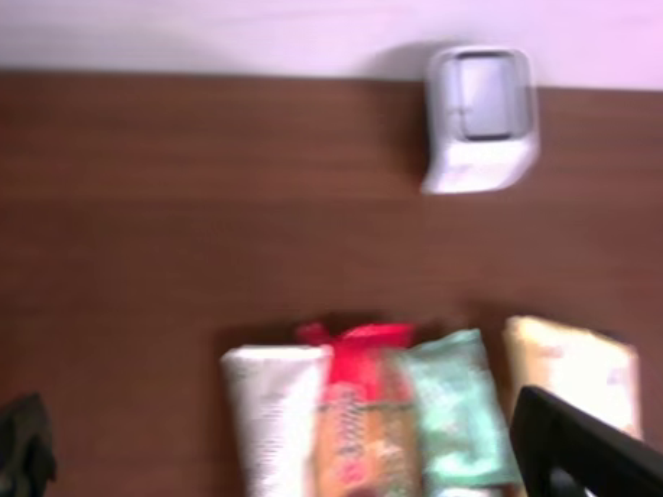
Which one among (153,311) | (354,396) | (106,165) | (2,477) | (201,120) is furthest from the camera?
(201,120)

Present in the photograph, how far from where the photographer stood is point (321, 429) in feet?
1.206

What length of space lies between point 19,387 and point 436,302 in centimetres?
38.0

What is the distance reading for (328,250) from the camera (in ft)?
1.507

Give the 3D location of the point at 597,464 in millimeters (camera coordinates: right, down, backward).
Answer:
(38, 31, -72)

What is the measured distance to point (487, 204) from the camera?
50.8 centimetres

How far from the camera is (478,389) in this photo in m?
0.396

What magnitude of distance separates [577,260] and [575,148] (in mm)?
137

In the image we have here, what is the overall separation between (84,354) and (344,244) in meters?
0.258

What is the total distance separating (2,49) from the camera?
450 millimetres

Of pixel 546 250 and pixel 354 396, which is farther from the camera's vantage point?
pixel 546 250

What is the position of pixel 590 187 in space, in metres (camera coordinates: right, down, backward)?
(0.279, -0.067, -0.537)

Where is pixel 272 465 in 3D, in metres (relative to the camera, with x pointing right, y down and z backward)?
(-0.046, 0.167, -0.356)

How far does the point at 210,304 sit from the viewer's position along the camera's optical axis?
16.59 inches

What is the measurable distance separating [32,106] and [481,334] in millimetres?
507

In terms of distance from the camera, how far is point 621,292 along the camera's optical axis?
498 millimetres

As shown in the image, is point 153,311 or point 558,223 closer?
point 153,311

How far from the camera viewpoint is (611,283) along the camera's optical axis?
19.65 inches

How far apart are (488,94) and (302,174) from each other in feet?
0.631

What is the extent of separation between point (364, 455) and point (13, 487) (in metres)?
0.320

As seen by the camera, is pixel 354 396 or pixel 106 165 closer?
pixel 354 396

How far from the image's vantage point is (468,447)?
0.385 metres

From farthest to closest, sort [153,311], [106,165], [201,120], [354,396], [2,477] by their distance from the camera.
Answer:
1. [201,120]
2. [106,165]
3. [153,311]
4. [354,396]
5. [2,477]
